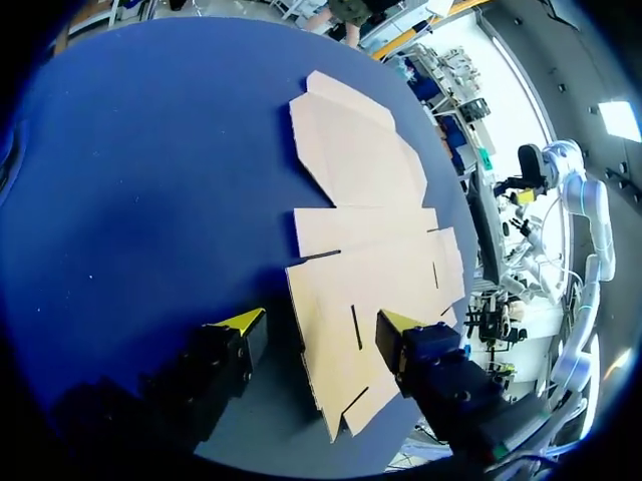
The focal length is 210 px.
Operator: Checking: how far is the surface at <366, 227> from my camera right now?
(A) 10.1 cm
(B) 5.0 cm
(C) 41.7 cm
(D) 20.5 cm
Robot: D
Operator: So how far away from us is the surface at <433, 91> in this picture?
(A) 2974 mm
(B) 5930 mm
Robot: A
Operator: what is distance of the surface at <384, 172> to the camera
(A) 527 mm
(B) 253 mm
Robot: B
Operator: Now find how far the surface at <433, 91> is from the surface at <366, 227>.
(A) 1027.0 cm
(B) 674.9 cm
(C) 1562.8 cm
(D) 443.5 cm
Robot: D
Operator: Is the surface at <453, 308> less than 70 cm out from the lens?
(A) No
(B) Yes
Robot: B
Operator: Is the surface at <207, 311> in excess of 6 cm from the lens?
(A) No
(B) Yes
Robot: B
